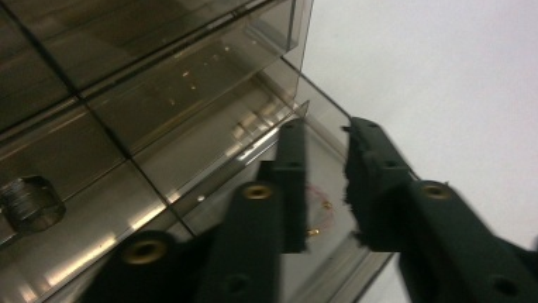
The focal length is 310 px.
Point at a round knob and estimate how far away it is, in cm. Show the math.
Pixel: (28, 205)
Opposite edges: (17, 179), (45, 228)
Apparent size = sqrt((45 - 17)^2 + (228 - 179)^2) = 56 px
Real size ≈ 1.3 cm
Distance from the camera = focal length * real size / apparent size = 310 * 1.3 / 56 = 7.2 cm
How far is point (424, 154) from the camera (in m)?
0.159
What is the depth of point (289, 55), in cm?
13.3
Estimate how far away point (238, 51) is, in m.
0.104
